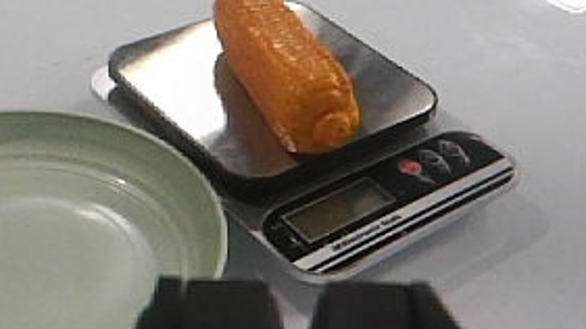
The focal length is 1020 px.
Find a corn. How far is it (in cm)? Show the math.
Location: (303, 92)
Opposite edges: (248, 90), (321, 42)
Size in the image = sqrt((321 - 248)^2 + (90 - 42)^2) = 87 px
Real size: about 4.3 cm
Distance = focal length * real size / size in the image = 1020 * 4.3 / 87 = 50.4 cm
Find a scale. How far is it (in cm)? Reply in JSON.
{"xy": [330, 213], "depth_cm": 48.1}
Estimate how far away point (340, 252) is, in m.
0.459
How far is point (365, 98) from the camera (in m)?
0.540
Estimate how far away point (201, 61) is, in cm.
56.2
